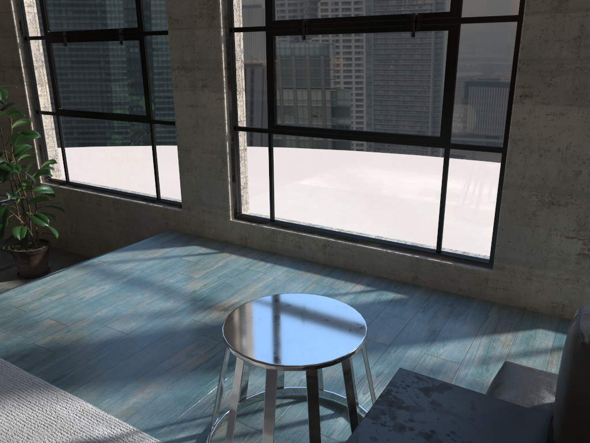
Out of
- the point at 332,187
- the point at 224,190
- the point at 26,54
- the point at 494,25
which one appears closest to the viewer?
the point at 494,25

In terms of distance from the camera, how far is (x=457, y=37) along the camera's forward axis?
2565 millimetres

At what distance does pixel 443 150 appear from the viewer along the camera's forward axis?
2.76 m

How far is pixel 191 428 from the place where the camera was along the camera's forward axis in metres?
1.84

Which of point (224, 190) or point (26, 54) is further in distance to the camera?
point (26, 54)

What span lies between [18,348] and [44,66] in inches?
115

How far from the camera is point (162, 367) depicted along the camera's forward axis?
2.21 meters

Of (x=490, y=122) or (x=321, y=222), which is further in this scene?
(x=321, y=222)

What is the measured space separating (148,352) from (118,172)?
7.55 ft

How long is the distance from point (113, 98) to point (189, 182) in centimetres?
100

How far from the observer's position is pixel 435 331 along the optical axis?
8.10 ft

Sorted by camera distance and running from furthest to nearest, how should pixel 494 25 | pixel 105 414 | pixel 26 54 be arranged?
pixel 26 54
pixel 494 25
pixel 105 414

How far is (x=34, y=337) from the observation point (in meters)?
2.45

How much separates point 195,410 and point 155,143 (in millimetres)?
2476

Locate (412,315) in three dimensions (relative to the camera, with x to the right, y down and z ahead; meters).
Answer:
(0.60, 0.48, 2.63)

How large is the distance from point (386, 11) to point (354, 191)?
102 cm

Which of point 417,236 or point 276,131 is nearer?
point 417,236

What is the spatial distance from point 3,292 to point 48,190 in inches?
47.6

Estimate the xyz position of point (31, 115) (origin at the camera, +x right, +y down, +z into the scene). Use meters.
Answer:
(-2.36, -0.95, 4.58)

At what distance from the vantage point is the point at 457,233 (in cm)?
284

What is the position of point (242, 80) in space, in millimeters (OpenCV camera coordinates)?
(-340, -919, 3334)

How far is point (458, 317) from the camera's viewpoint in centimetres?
260

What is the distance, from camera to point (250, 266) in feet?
10.7
